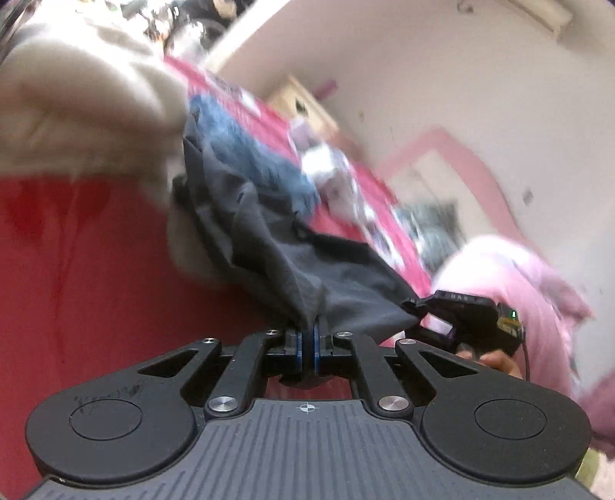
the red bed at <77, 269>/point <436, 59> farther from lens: Point <436, 59>.
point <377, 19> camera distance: 134.4 cm.
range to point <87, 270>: 15.7 cm.
